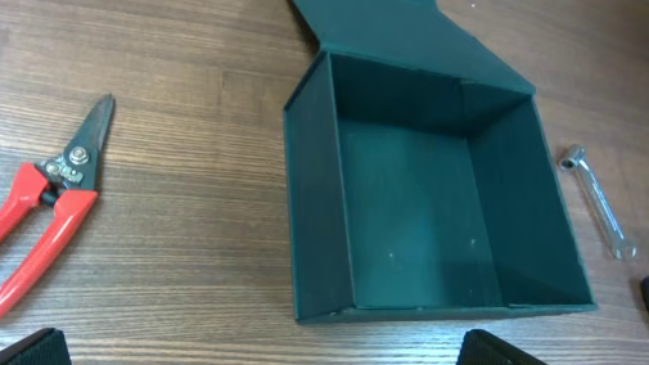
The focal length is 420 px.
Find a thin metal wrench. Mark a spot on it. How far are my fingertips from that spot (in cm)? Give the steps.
Where the fingertips would meet: at (262, 349), depth ≈ 9.5 cm
Thin metal wrench: at (576, 163), depth ≈ 44.7 cm
Forward = object depth - fingertip depth = 44.7 - 9.5 = 35.2 cm
Right of the fingertips ≈ 33.6 cm
Down from the fingertips ≈ -7.5 cm
Straight-line distance = √(forward² + right² + down²) = √(35.2² + 33.6² + (-7.5)²) = 49.2 cm
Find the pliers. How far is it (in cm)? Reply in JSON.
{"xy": [55, 181], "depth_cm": 27.0}
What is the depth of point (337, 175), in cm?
26.1
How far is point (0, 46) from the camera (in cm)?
30.1
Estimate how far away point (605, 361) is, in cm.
37.8
